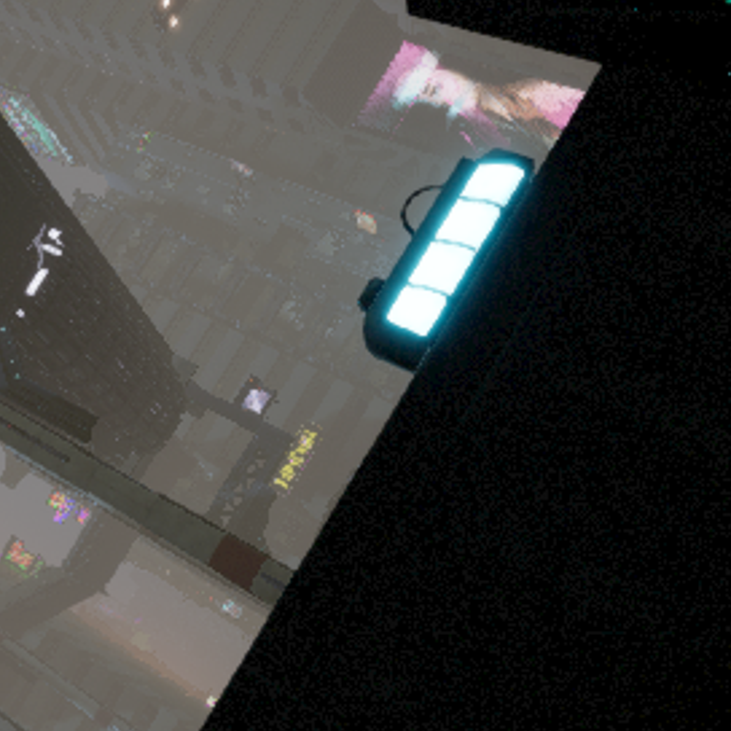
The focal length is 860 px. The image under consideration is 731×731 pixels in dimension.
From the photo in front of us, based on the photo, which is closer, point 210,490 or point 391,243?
point 210,490

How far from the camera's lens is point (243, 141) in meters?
75.6

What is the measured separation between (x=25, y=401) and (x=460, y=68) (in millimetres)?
62351

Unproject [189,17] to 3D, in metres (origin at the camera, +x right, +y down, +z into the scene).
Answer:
(-14.91, -27.86, 73.95)

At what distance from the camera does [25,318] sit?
22.8 meters

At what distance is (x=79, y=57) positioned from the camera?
81.0 meters

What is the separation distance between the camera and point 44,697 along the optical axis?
5530 centimetres

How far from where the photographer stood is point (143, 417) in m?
31.0

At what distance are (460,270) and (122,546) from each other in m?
55.5

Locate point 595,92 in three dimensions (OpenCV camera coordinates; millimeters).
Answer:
(1172, -1431, 5407)

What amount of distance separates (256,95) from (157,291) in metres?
18.0

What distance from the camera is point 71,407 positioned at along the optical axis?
67.6 ft

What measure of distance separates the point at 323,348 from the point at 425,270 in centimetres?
6038

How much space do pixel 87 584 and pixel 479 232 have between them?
54.4m

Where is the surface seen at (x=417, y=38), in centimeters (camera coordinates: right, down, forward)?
(306, -2437, 7344)

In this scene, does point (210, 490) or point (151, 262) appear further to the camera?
point (151, 262)

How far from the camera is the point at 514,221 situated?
16.9ft

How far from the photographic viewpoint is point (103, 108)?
260ft

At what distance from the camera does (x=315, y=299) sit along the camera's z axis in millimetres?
65119

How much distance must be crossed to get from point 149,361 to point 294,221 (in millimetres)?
41752
